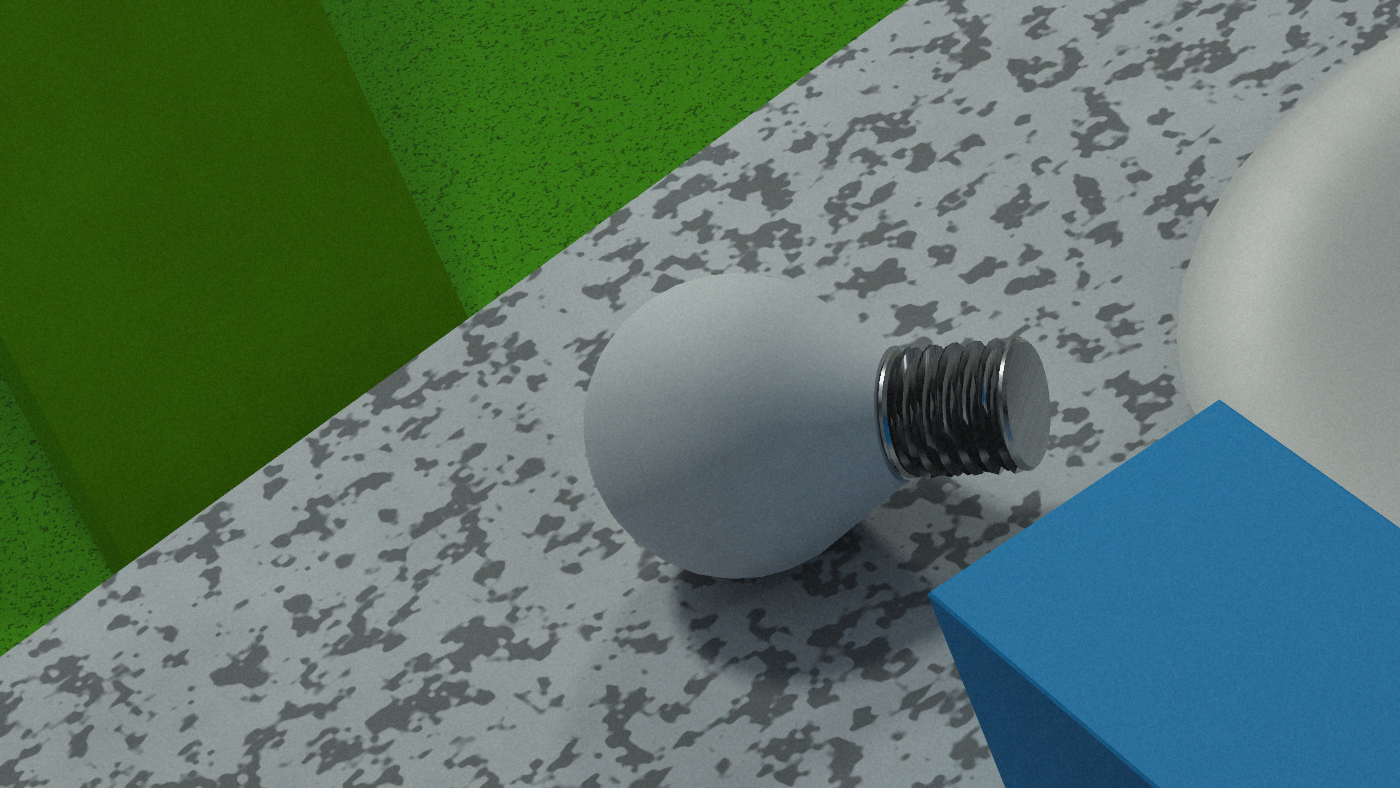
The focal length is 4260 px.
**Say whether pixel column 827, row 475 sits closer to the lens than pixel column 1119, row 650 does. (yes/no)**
No

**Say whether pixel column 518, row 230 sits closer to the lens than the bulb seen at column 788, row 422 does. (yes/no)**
No

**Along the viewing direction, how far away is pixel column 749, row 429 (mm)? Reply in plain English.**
Approximately 793 mm.

